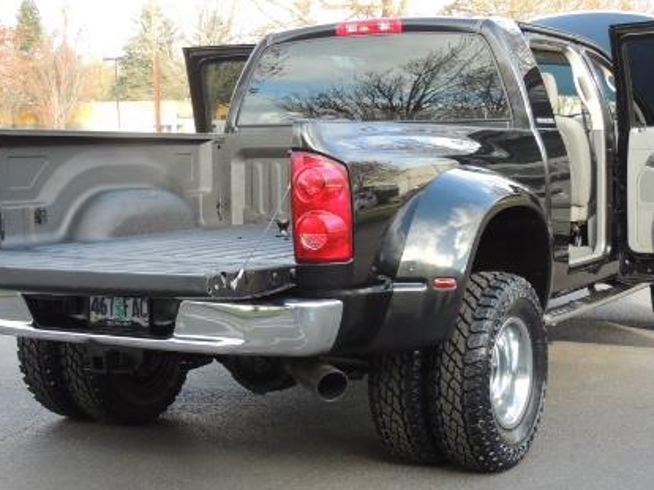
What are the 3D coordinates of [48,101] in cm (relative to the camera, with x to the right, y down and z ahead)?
(-1092, -560, 4153)

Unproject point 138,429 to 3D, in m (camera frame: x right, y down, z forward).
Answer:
(-0.97, 0.95, 5.47)

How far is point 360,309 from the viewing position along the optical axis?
394 centimetres

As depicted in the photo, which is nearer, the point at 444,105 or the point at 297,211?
the point at 297,211

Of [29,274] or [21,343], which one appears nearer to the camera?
[29,274]

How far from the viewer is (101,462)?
4.88 metres

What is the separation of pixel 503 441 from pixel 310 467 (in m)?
0.87

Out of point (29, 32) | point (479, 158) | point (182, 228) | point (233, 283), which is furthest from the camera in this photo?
point (29, 32)

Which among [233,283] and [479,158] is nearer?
[233,283]

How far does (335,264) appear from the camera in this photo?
3885 mm

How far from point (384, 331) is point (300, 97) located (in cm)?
213

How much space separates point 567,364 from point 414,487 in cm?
268

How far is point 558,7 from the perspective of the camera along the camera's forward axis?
2018 cm

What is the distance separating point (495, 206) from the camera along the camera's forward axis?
4477 mm

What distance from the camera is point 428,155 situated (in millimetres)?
4339

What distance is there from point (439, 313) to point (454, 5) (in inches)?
571

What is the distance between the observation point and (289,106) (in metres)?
5.83

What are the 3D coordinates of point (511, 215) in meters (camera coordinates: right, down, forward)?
(0.85, -0.13, 4.85)

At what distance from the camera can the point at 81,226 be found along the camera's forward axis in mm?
5025

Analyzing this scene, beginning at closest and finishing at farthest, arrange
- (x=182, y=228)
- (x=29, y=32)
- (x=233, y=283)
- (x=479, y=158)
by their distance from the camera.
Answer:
(x=233, y=283) → (x=479, y=158) → (x=182, y=228) → (x=29, y=32)

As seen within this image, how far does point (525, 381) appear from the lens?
487 centimetres

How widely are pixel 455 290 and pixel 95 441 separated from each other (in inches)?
82.5

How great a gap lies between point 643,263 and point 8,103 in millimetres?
39243
